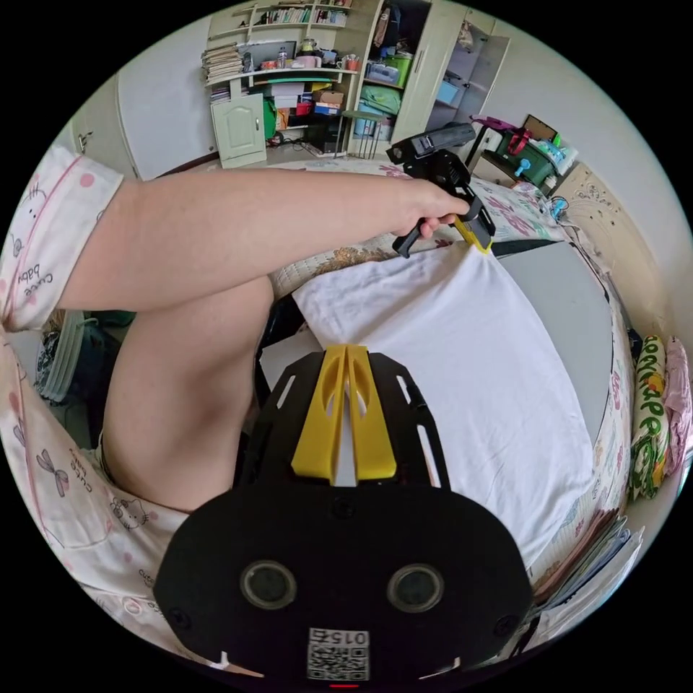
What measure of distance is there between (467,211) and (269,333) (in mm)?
272

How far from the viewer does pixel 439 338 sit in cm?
23.1

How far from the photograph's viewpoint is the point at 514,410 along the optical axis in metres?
0.200

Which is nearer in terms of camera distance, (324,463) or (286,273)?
(324,463)

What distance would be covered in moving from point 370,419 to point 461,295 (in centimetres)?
27.6

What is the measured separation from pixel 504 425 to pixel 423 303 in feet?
0.605

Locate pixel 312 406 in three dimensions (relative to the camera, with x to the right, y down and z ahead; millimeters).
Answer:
(-14, 22, 80)

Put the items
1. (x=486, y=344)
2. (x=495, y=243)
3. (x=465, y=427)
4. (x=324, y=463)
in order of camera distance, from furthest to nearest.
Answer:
(x=495, y=243)
(x=486, y=344)
(x=465, y=427)
(x=324, y=463)

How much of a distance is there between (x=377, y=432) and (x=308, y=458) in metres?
0.026

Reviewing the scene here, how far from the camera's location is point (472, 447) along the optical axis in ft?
0.593

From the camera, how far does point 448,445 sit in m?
0.180

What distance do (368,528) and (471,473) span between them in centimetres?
20.1

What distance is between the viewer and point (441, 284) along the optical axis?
0.863ft

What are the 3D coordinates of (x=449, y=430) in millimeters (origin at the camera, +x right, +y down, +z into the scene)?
(106, 82, 186)

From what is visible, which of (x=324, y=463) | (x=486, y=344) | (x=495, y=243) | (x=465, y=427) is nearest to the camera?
(x=324, y=463)

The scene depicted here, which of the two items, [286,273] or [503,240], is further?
[503,240]

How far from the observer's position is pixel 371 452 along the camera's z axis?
0.208ft

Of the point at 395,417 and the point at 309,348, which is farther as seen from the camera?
the point at 309,348

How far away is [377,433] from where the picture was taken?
7.0cm

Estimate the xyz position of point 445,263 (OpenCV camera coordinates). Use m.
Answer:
(0.163, -0.145, 0.297)

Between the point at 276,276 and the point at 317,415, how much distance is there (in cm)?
23.0

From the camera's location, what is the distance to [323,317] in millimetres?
224

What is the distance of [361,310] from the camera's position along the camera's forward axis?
23.5 centimetres
